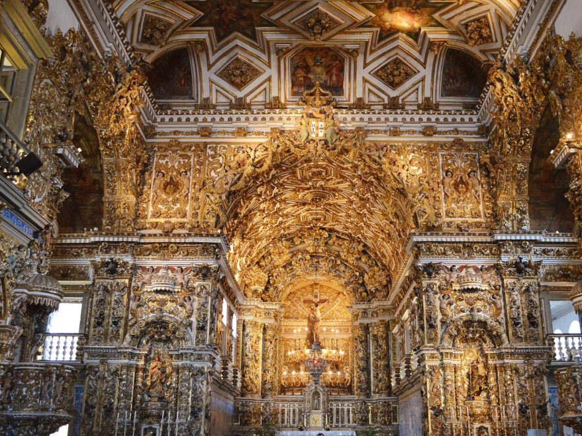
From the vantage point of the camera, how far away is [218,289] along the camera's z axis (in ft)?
60.0

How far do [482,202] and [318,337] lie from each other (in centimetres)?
1160

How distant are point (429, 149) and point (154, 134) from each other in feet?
25.9

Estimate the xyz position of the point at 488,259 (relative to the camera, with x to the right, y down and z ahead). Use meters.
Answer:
(5.28, 1.10, 16.68)

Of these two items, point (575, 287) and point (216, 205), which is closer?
point (575, 287)

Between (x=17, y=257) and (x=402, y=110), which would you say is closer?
(x=17, y=257)

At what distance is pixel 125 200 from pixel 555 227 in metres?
12.4

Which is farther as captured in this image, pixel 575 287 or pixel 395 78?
pixel 395 78

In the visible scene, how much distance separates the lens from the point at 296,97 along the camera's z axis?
18671 millimetres

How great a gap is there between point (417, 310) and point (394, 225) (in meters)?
3.29

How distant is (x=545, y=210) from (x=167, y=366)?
1173cm

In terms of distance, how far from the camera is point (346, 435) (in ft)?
72.5

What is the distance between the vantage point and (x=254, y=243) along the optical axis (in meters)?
24.2

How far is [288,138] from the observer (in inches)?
709

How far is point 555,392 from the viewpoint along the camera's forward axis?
15.3 meters

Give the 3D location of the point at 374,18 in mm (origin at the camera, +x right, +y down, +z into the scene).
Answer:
(2241, -5371, 16746)

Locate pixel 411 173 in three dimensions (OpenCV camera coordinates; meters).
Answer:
(3.40, -1.27, 17.63)

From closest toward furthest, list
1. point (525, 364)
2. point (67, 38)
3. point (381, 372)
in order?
point (67, 38) < point (525, 364) < point (381, 372)

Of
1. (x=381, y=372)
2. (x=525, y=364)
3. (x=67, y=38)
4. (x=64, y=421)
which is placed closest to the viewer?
(x=64, y=421)

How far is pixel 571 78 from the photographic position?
11374mm

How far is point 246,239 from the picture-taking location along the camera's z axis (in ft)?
75.3

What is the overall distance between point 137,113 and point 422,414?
421 inches

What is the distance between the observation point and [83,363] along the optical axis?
15990mm
